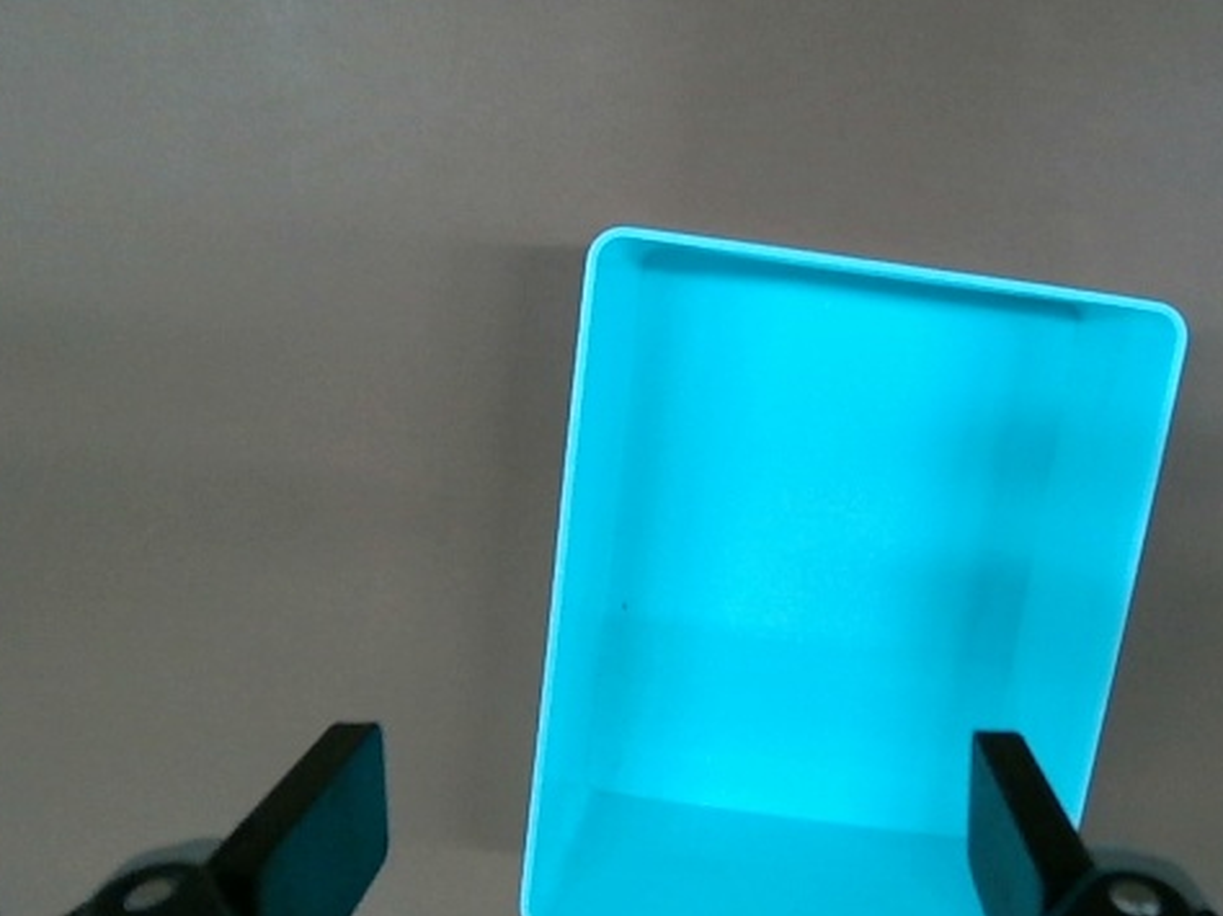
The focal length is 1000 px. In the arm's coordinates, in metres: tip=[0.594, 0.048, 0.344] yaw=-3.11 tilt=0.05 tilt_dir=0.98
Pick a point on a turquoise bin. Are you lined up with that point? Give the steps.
Turquoise bin: pixel (857, 481)
Spot straight below the gripper: (741, 406)
Error right in the picture ≈ 0.057 m
Error up in the picture ≈ -0.038 m
Picture right, in the arm's axes = (cos(yaw), sin(yaw)) = (cos(-3.11), sin(-3.11)) = (-1.000, -0.032)
Picture up, in the arm's axes = (-sin(yaw), cos(yaw)) = (0.032, -1.000)
Move = error right × picture right + error up × picture up = 0.057 × (-1.000, -0.032) + (-0.038) × (0.032, -1.000) = (-0.058, 0.036) m
New position = tip + move = (0.594, 0.048) + (-0.058, 0.036) = (0.536, 0.084) m
Distance to move = √((-0.058)² + 0.036²) = 0.068 m
Lined up (within 0.02 m)? 0.068 ≥ 0.02, so no
